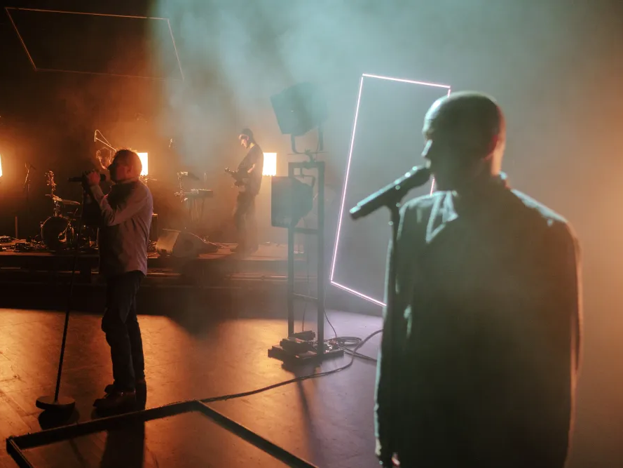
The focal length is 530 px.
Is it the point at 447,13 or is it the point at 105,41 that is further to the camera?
the point at 105,41

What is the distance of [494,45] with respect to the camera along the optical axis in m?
4.42

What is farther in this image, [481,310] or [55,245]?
[55,245]

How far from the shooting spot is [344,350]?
469 cm

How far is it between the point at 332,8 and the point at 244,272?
11.7 ft

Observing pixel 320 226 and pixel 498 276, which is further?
pixel 320 226

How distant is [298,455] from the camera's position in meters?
2.70

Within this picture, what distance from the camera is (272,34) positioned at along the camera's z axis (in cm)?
891

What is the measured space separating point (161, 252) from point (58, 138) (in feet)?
14.7

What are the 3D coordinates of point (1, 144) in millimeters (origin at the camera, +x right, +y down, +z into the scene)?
(-6068, -1757, 10338)

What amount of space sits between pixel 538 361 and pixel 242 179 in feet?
22.0

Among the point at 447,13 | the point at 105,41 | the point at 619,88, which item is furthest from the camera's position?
the point at 105,41

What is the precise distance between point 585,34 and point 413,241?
355cm

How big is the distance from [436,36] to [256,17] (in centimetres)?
477

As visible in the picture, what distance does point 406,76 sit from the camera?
5.34 meters

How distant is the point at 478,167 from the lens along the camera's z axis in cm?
116

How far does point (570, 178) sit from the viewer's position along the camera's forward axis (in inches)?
162

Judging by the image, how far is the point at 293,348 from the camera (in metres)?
4.42

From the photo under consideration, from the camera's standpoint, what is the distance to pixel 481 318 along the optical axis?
1.13 meters

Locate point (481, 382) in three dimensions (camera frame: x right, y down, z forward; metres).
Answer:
(0.36, 0.31, 1.13)

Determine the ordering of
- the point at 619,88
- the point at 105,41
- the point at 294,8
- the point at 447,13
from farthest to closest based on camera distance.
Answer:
the point at 105,41 > the point at 294,8 > the point at 447,13 > the point at 619,88

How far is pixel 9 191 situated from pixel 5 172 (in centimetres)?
38

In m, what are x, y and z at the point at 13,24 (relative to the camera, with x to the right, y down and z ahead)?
(-5.38, -3.78, 9.53)
